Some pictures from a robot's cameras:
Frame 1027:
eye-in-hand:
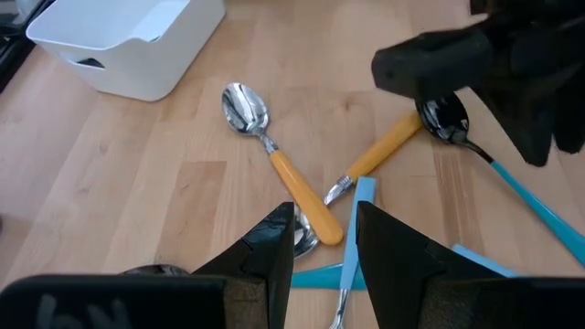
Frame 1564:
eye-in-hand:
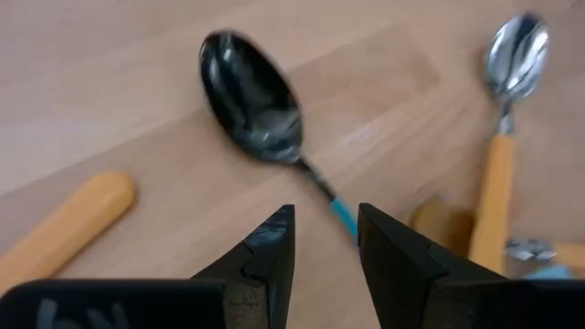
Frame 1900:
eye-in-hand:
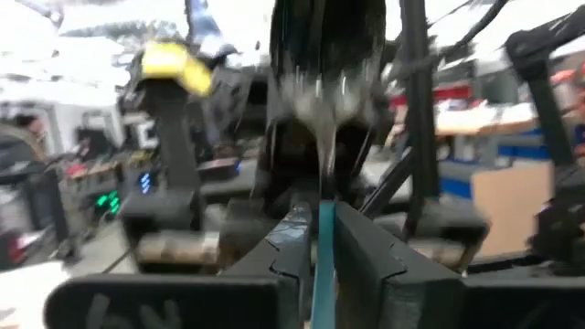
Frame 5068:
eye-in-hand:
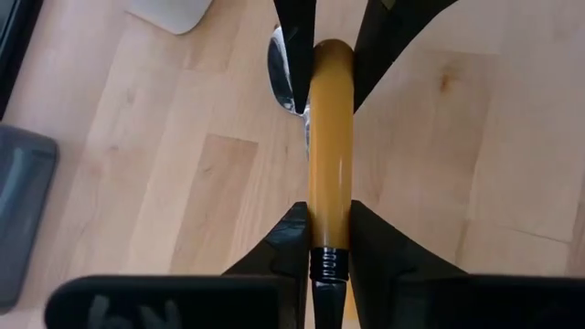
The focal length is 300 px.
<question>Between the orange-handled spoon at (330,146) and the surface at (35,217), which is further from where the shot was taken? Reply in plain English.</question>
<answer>Of the surface at (35,217) and the orange-handled spoon at (330,146), the more distant from the viewpoint is the surface at (35,217).</answer>
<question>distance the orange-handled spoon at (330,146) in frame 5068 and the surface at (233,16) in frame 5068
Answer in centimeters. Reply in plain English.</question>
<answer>The orange-handled spoon at (330,146) in frame 5068 and the surface at (233,16) in frame 5068 are 19.7cm apart.</answer>
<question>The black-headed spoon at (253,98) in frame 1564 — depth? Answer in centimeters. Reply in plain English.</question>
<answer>Along the camera's viewing axis, the black-headed spoon at (253,98) in frame 1564 is 12.8cm out.</answer>
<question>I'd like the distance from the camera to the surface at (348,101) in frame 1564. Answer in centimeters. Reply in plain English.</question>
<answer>The camera sees the surface at (348,101) in frame 1564 at a depth of 16.7cm.</answer>
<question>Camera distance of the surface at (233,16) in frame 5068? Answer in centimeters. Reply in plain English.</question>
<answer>The surface at (233,16) in frame 5068 lies at roughly 24.5cm from the camera.</answer>
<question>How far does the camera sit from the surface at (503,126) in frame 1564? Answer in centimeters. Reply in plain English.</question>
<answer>The distance between the lens and the surface at (503,126) in frame 1564 is 17.7cm.</answer>
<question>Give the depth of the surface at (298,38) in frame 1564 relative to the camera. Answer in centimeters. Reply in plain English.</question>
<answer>The z-distance from the camera to the surface at (298,38) in frame 1564 is 17.1cm.</answer>
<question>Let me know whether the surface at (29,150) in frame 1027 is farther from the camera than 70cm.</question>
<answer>no</answer>
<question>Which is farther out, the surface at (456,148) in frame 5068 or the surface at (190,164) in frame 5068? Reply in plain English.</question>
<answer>Measured from the camera, the farther of the surface at (456,148) in frame 5068 and the surface at (190,164) in frame 5068 is the surface at (190,164) in frame 5068.</answer>
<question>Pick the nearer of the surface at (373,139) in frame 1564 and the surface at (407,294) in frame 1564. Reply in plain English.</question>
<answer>Checking the surface at (373,139) in frame 1564 against the surface at (407,294) in frame 1564, the one with less depth is the surface at (407,294) in frame 1564.</answer>
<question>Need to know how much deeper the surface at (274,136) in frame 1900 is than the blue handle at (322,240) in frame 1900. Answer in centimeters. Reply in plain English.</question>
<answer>From the viewpoint, the surface at (274,136) in frame 1900 is farther than the blue handle at (322,240) in frame 1900 by approximately 4.2cm.</answer>
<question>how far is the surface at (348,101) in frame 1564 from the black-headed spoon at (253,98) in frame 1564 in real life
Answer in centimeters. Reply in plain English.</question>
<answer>The vector from the black-headed spoon at (253,98) in frame 1564 to the surface at (348,101) in frame 1564 has a length of 6.2cm.</answer>
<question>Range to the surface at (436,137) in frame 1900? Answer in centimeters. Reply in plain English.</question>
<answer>The surface at (436,137) in frame 1900 appears at a camera distance of 41.2cm.</answer>
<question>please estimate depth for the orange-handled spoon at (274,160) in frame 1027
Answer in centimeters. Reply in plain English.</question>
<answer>The depth at the orange-handled spoon at (274,160) in frame 1027 is 26.3cm.</answer>
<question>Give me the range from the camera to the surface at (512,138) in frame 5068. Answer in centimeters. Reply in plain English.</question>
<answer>Seen from the camera, the surface at (512,138) in frame 5068 lies at a depth of 15.7cm.</answer>
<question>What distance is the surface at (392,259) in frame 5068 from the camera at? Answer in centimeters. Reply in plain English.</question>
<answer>The distance from the camera to the surface at (392,259) in frame 5068 is 6.4cm.</answer>
